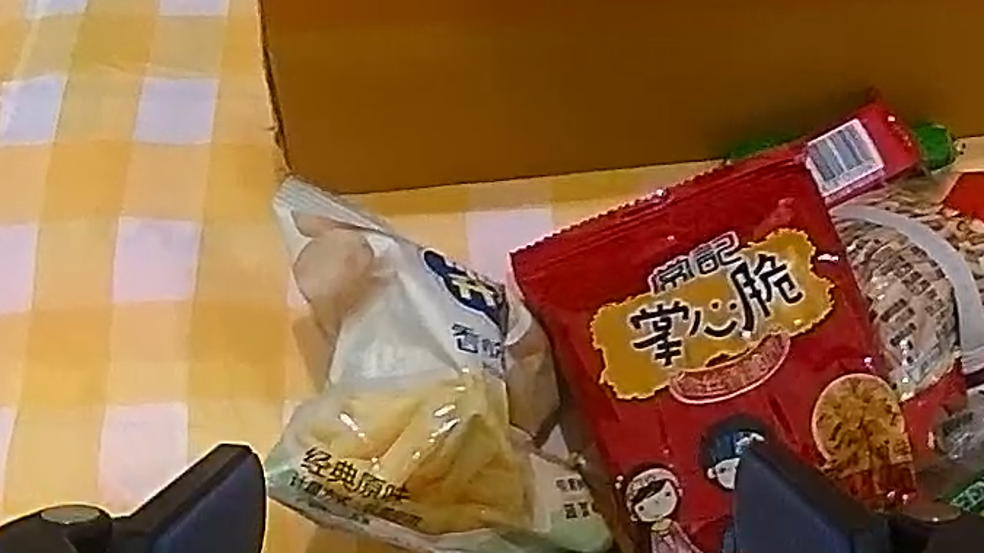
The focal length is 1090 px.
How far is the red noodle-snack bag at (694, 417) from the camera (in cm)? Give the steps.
Real span ≈ 8.0 cm
Opposite edges: (587, 453), (882, 355)
Apparent span = √((882 - 587)² + (453 - 355)²) = 311 px
Distance = focal length × real span / apparent span = 1090 × 8.0 / 311 = 28.0 cm
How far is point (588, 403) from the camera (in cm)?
28.3
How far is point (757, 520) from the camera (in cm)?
12.9
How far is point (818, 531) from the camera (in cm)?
11.0
